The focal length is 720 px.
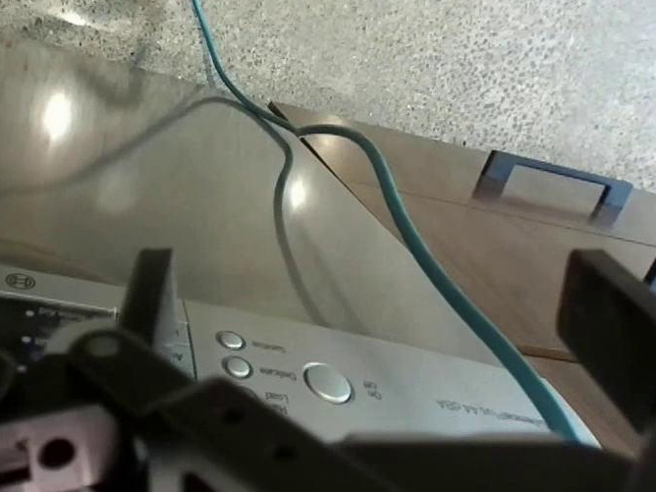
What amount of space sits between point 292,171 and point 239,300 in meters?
0.304

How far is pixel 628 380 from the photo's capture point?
144 mm

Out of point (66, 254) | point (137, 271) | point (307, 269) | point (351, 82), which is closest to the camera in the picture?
point (137, 271)

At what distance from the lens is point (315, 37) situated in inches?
40.31

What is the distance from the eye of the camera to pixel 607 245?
0.796 meters

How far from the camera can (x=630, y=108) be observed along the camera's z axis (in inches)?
49.04

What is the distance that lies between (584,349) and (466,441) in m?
0.068

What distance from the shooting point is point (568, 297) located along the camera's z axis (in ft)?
0.548

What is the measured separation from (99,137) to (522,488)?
1.770 feet

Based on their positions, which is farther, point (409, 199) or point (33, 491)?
point (409, 199)

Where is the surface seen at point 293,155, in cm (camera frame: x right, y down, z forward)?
(-3.6, -9.2, 73.3)

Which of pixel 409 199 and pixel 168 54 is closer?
pixel 409 199

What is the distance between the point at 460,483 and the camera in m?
0.093

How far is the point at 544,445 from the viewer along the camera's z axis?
102 mm

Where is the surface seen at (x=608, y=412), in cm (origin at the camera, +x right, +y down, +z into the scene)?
(15.5, 9.3, 43.6)

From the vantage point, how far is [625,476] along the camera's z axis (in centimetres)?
9.2

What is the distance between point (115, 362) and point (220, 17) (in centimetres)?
92.6

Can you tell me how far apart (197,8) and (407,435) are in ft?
2.570

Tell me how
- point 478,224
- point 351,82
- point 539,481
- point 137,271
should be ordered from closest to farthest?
point 539,481 → point 137,271 → point 478,224 → point 351,82

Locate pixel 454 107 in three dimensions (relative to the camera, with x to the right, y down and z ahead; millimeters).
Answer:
(192, -216, 1144)

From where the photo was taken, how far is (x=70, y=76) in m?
0.752

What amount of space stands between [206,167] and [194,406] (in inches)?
20.37

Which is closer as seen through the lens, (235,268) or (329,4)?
(235,268)
